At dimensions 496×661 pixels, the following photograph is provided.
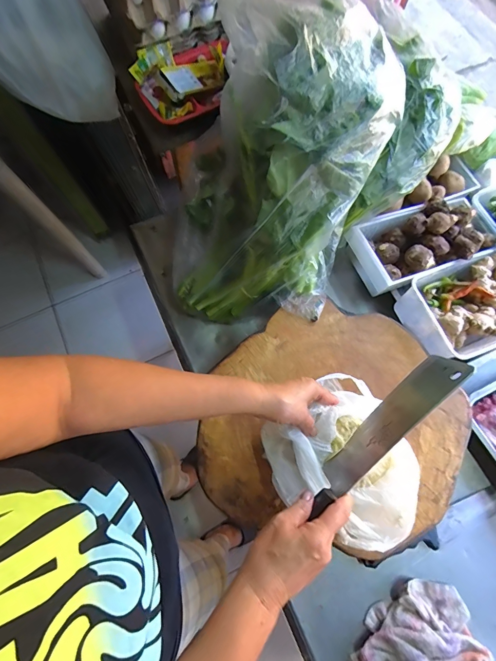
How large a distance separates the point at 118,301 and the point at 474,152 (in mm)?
1245

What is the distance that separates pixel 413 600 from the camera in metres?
0.54

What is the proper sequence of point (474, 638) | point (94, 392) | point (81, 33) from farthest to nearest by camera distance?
point (81, 33), point (474, 638), point (94, 392)

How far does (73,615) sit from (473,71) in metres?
2.85

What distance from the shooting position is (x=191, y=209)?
61.2 cm

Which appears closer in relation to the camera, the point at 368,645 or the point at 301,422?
the point at 301,422

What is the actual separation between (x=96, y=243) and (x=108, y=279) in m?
0.20

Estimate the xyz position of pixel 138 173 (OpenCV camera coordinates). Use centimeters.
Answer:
(-40.4, -57.7, 126.6)

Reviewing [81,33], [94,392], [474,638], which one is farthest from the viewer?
[81,33]

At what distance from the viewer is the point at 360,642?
540mm

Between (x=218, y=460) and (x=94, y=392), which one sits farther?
(x=218, y=460)

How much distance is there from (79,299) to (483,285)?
135.9 cm

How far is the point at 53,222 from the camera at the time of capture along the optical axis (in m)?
1.15

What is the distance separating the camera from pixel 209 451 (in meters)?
0.55

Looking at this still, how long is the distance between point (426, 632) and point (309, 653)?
187 millimetres

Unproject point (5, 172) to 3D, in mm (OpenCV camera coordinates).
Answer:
(-635, -413, 901)

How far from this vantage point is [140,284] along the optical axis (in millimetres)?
1397

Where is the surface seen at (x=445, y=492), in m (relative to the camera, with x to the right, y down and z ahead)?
(0.298, 0.245, 0.519)

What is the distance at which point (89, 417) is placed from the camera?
348mm

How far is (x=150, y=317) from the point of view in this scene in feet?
4.53

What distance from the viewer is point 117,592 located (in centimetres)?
24.6

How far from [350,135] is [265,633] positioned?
576mm

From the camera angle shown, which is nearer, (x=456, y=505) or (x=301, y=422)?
(x=301, y=422)
